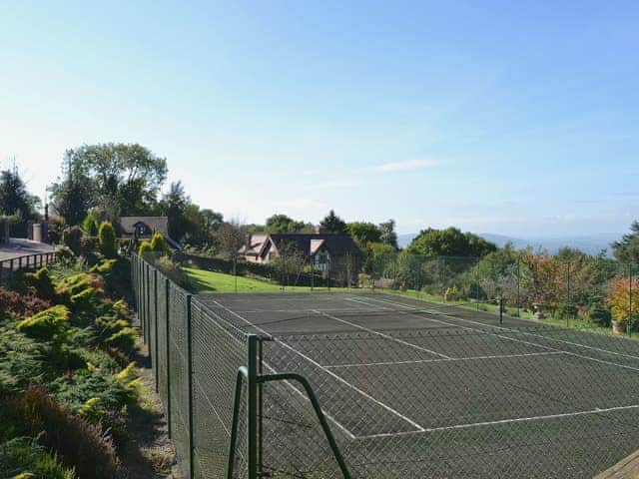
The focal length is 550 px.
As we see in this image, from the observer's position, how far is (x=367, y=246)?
77500mm

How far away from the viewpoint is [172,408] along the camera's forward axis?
7.57 metres

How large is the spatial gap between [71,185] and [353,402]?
48.8 metres

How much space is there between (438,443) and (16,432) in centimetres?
554

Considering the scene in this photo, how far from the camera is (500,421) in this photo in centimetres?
931

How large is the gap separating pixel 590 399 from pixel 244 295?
25294mm

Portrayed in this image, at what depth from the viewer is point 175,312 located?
6.96 m

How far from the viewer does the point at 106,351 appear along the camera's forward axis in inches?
460

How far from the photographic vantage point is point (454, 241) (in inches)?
2958

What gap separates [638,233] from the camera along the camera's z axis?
2758 inches

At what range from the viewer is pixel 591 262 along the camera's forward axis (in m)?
23.8

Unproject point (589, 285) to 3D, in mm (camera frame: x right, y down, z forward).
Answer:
(11423, 1964, 23469)

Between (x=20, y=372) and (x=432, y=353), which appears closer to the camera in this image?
(x=20, y=372)

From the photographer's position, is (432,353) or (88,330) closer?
(88,330)

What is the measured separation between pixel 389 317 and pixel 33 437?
65.4 feet

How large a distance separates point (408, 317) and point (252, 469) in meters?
22.1

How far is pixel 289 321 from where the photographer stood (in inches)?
888

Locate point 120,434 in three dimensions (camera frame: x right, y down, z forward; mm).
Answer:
(-2670, 2616, 7438)

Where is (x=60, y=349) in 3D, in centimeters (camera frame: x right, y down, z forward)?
(-439, 187, 940)

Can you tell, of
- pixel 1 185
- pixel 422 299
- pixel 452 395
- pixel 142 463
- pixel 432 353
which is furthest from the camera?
pixel 1 185

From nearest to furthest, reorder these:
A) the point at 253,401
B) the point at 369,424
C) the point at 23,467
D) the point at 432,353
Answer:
1. the point at 253,401
2. the point at 23,467
3. the point at 369,424
4. the point at 432,353

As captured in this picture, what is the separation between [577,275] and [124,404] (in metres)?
21.1

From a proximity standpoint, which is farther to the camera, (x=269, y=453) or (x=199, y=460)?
(x=269, y=453)
